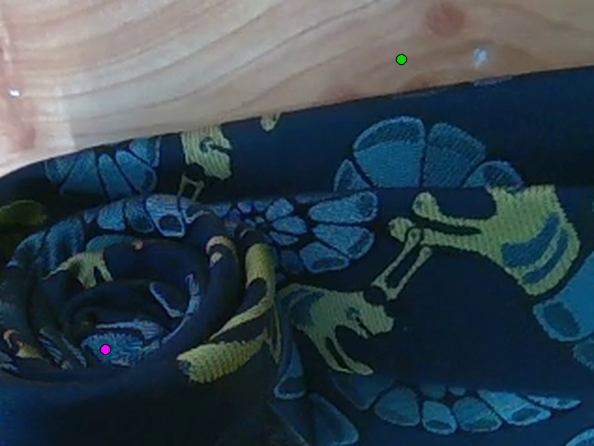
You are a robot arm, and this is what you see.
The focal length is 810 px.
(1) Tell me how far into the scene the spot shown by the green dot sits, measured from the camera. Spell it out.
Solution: thirteen centimetres
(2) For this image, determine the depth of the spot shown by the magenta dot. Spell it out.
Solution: twelve centimetres
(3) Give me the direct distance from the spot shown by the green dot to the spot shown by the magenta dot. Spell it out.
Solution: six centimetres
